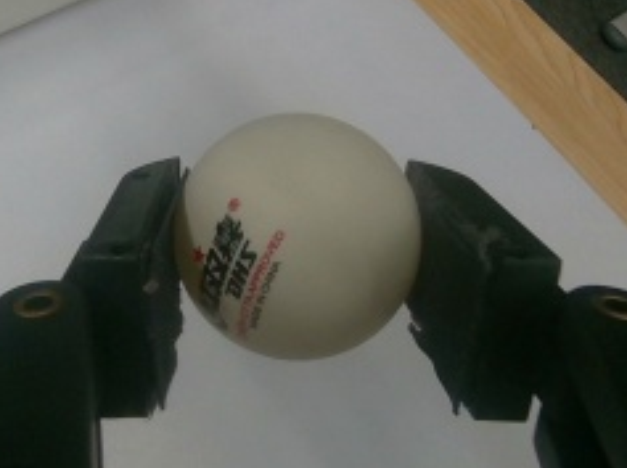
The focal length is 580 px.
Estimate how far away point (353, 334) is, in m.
0.09
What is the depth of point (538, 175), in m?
0.35
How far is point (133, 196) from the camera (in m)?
0.09
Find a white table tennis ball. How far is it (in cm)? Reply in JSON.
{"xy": [294, 228], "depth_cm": 8.1}
